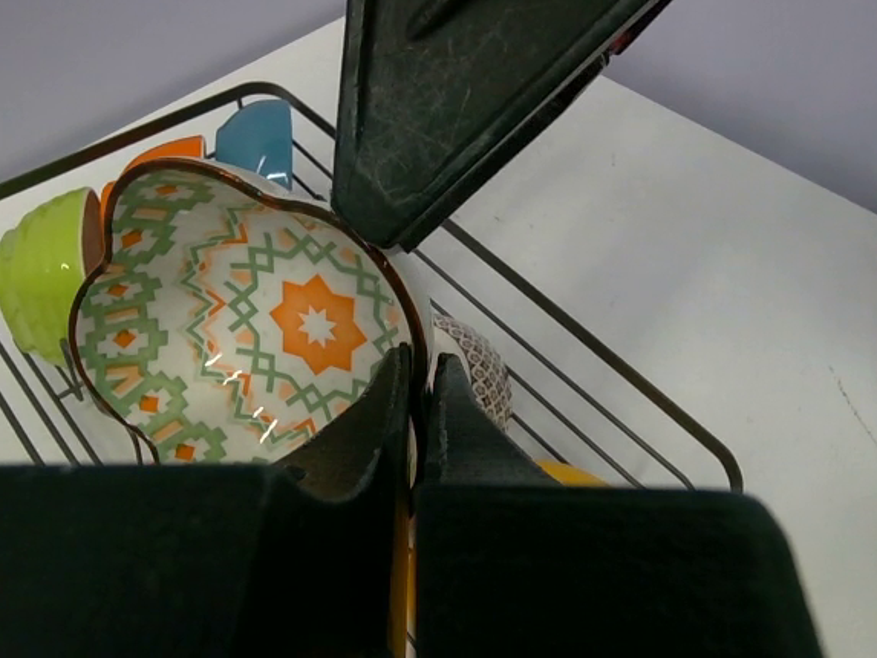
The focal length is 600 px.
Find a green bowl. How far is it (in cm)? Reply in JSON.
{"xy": [46, 256], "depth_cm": 31.2}
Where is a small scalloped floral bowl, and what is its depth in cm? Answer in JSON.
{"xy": [233, 320], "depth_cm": 17.4}
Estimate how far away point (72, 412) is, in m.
0.382
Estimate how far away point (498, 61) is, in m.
0.099
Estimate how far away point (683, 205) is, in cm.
56.4
